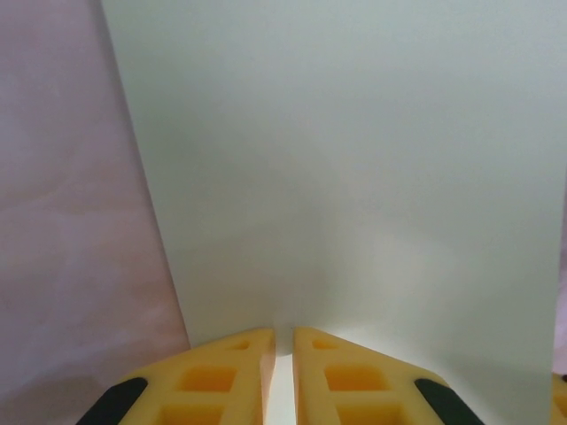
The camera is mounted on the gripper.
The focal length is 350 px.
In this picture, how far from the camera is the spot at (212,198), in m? approximately 0.071 m
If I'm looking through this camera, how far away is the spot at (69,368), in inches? approximately 2.8 in
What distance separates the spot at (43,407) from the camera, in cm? approximately 7.2 cm
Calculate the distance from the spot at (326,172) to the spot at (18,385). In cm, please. approximately 7.7 cm
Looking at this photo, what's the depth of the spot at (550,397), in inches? approximately 4.1 in
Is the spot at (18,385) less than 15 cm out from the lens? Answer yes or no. yes
